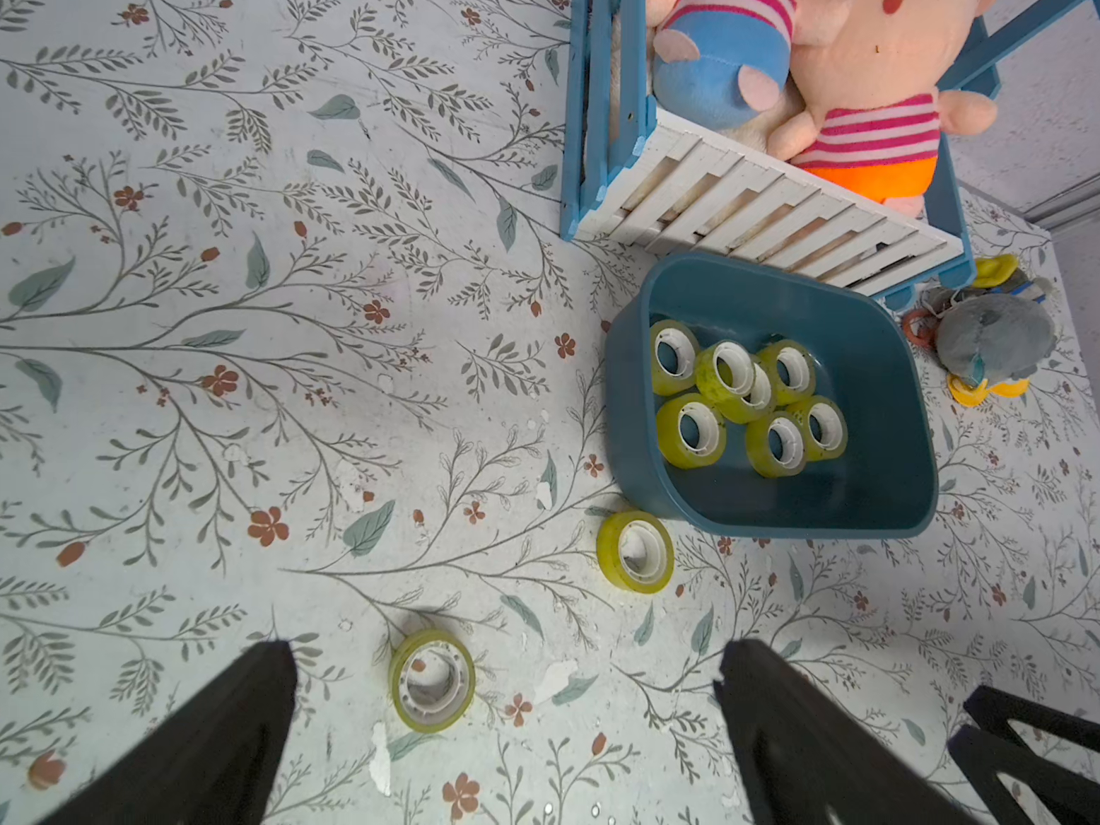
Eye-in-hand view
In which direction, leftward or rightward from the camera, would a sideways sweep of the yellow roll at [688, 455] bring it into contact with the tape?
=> leftward
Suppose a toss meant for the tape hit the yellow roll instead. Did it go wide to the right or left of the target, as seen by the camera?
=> right
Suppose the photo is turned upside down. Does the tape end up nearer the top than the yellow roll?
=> yes
